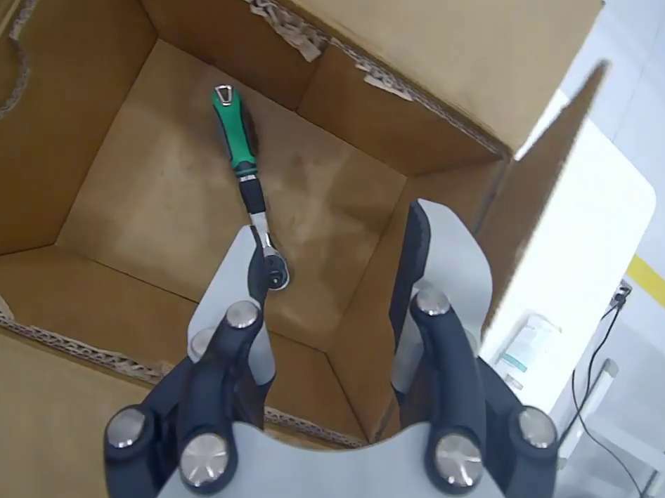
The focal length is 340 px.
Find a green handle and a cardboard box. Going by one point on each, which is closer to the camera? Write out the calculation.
Green handle: at (228, 103), depth ≈ 31.7 cm
Cardboard box: at (394, 26), depth ≈ 21.8 cm
Depths: 21.8 < 31.7
Closer: cardboard box
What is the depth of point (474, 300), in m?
0.091
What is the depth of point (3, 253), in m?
0.234
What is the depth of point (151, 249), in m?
0.325
